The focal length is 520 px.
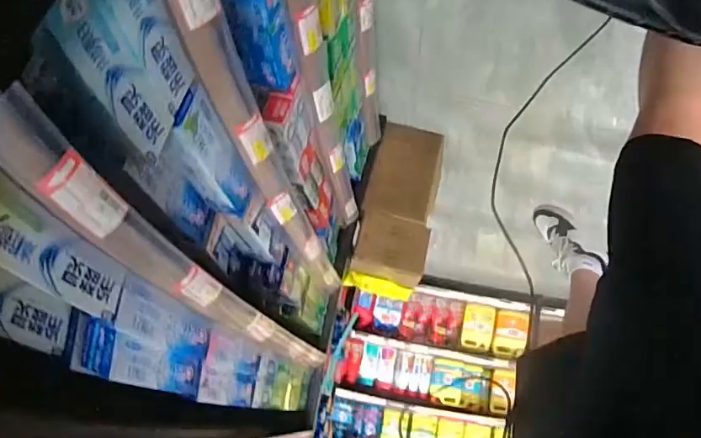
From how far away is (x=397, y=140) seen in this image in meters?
1.480

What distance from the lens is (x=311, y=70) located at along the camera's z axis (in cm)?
81.4

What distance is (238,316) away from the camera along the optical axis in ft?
2.375

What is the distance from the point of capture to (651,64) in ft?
1.800

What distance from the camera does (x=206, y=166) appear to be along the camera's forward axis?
0.580 meters

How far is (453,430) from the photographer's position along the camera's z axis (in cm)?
253.3

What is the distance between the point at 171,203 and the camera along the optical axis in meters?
0.598
